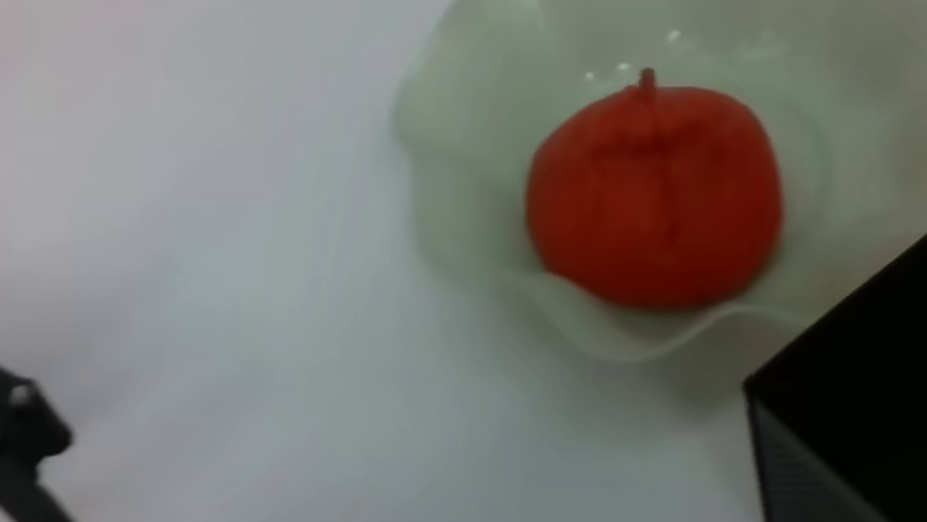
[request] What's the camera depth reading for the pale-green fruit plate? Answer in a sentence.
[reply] The z-distance from the camera to the pale-green fruit plate is 419 mm.
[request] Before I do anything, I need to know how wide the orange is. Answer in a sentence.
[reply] The span of the orange from edge to edge is 88 mm.
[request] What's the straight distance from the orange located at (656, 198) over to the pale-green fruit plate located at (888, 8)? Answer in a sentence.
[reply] The direct distance between the orange and the pale-green fruit plate works out to 122 mm.
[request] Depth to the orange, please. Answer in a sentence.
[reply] The orange appears at a camera distance of 378 mm.
